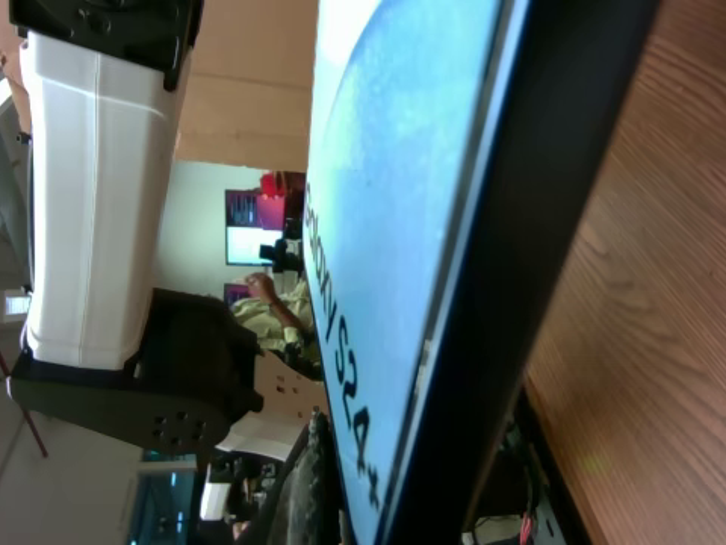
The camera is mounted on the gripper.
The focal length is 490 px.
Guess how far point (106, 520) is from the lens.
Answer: Roughly 391.0 cm from the viewpoint.
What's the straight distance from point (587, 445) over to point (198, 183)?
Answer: They're about 320.6 cm apart.
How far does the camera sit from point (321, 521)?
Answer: Approximately 6.1 cm.
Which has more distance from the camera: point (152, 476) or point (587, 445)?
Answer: Point (152, 476) is deeper.
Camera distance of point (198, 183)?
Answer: It's 327.9 cm away.
